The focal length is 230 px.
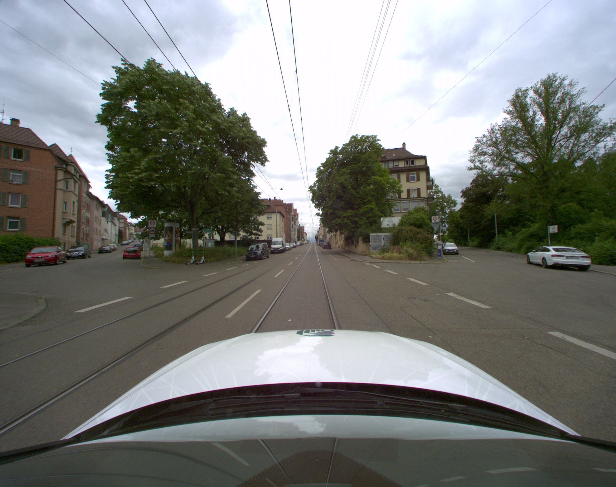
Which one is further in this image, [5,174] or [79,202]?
[79,202]

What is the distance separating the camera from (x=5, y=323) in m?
4.80

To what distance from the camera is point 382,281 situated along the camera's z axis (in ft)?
30.7

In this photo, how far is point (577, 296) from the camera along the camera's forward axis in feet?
21.8

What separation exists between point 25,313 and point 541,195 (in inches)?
1409

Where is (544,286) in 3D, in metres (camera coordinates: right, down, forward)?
(8.22, 1.54, 8.17)

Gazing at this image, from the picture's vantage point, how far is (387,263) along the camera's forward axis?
1818 cm

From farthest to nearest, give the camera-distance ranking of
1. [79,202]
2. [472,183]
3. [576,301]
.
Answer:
1. [472,183]
2. [79,202]
3. [576,301]

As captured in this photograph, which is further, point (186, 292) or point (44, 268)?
point (44, 268)

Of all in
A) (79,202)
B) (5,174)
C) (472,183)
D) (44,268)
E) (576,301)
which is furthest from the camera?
(472,183)

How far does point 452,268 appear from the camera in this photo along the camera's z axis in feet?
46.0

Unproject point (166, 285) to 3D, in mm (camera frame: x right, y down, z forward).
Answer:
(-5683, 1689, 9001)

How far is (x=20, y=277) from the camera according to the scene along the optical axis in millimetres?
12298

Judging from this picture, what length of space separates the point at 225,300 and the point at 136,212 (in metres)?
17.8

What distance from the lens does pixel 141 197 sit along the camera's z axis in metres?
20.0

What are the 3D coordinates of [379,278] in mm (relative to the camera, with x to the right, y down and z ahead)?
(2903, 1562, 10001)

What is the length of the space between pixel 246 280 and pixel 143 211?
51.7ft

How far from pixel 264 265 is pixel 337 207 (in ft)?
58.2

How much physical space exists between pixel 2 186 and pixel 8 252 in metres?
16.9

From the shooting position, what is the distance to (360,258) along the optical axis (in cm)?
2280

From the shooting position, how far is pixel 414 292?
7233mm

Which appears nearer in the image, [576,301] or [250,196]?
[576,301]

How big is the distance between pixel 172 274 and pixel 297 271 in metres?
6.68
